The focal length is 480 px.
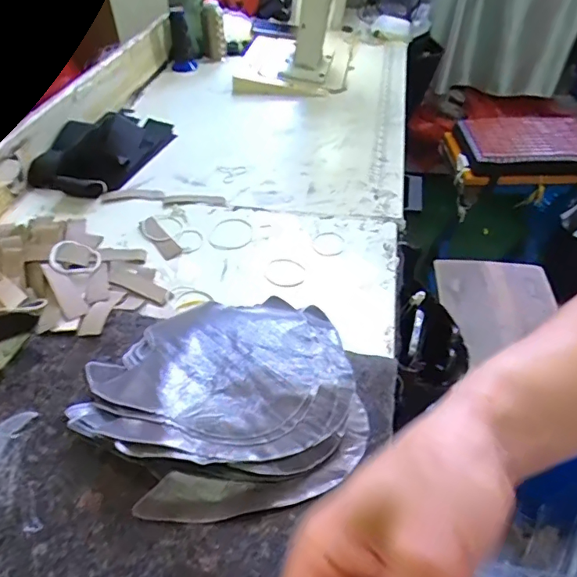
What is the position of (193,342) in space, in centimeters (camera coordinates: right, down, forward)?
(-8.5, 4.8, 43.2)

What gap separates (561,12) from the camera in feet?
5.06

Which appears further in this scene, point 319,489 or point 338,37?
point 338,37

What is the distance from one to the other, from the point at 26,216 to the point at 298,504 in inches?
21.01

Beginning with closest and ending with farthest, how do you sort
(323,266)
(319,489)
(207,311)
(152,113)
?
(319,489) → (207,311) → (323,266) → (152,113)

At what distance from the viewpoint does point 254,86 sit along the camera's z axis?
0.98 m

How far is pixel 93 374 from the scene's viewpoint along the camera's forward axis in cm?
44.0

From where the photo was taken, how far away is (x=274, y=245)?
61.2cm

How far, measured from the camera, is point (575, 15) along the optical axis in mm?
1491

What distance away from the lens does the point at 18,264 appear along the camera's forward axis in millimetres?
534

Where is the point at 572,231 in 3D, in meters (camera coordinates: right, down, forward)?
(0.872, -0.174, 1.485)

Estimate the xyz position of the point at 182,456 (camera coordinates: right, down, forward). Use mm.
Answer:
(-76, 121, 349)

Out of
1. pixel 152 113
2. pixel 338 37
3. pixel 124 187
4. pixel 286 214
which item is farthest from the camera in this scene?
pixel 338 37

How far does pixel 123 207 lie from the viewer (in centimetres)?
67.8

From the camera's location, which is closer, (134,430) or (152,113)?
(134,430)

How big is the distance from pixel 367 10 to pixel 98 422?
4.487 ft

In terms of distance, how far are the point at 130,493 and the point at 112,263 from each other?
29.9cm

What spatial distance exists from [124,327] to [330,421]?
230 millimetres

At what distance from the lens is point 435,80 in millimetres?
1784

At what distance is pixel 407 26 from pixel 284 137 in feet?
2.33

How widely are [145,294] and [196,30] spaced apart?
85.2 cm

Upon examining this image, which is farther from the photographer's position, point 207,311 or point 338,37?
point 338,37

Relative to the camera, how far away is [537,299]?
3.139 feet
